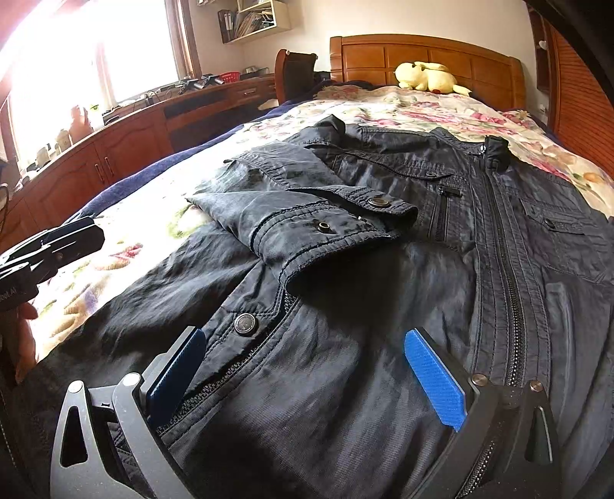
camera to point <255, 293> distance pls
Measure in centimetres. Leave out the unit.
14.4
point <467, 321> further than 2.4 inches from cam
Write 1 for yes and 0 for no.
1
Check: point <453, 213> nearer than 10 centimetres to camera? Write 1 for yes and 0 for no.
0
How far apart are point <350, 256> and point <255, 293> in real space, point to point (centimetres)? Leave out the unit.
6.5
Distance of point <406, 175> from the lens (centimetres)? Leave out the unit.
25.5
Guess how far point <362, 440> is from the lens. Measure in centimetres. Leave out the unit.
7.7
